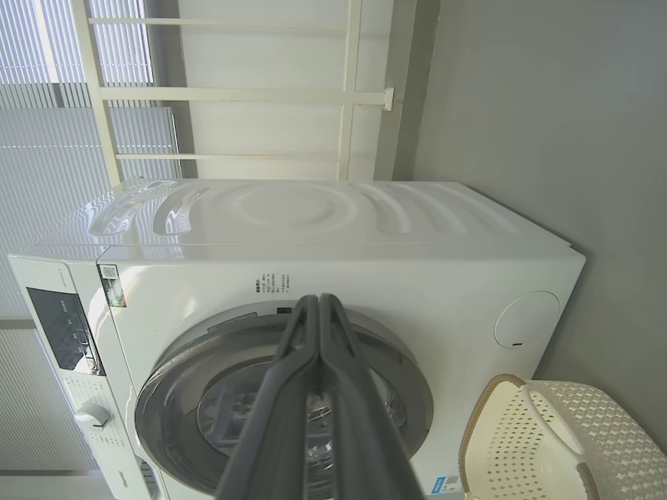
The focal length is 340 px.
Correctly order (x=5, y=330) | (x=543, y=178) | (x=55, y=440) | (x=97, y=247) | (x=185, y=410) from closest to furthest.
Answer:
(x=97, y=247) → (x=185, y=410) → (x=543, y=178) → (x=5, y=330) → (x=55, y=440)

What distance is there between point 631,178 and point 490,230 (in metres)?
0.17

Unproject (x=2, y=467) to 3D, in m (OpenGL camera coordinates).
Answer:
(-1.831, -1.212, -1.663)

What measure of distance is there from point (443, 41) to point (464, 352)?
0.81 metres

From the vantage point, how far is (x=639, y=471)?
0.36 metres

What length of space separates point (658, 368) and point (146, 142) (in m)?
1.27

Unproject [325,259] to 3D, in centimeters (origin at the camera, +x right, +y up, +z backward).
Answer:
(-1.1, -1.1, -42.4)

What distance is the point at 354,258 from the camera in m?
0.43

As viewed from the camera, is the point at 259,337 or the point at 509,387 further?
the point at 509,387

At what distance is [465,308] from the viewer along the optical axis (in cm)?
49.4

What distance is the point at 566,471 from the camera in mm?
559

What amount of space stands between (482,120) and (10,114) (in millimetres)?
1380

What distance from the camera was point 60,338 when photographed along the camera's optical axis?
0.44 meters

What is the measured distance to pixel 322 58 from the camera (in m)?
1.03

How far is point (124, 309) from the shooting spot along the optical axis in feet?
1.38

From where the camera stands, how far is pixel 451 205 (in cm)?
59.0

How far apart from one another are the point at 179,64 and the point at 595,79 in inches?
39.49

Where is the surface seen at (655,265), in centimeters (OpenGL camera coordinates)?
(38.0, -1.8, -41.7)

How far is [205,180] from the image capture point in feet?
2.13

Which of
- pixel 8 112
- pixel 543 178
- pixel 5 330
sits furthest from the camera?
pixel 5 330

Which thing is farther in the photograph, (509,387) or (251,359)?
(509,387)

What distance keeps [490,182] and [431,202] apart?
0.742 feet

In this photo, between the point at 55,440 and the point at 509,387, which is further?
the point at 55,440
